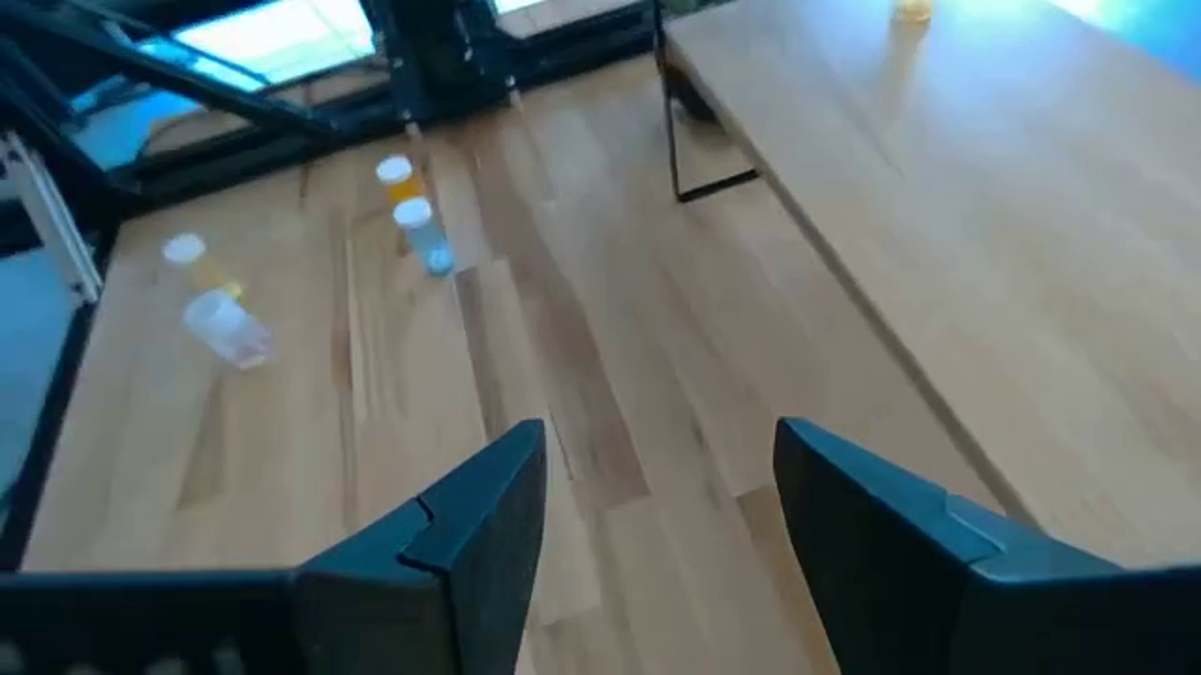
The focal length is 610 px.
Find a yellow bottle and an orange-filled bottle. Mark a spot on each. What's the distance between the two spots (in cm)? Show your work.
Yellow bottle: at (184, 252), depth ≈ 46.4 cm
Orange-filled bottle: at (398, 175), depth ≈ 47.8 cm
Difference in the image plane ≈ 17.3 cm
Depth difference = 47.8 - 46.4 = 1.4 cm
Total distance = √(difference in the image plane² + depth difference²) = √(17.3² + 1.4²) = 17.4 cm
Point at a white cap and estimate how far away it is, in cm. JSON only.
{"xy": [415, 212], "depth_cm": 44.5}
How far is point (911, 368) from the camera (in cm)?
22.6
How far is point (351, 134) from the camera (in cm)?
60.2
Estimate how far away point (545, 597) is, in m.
0.33
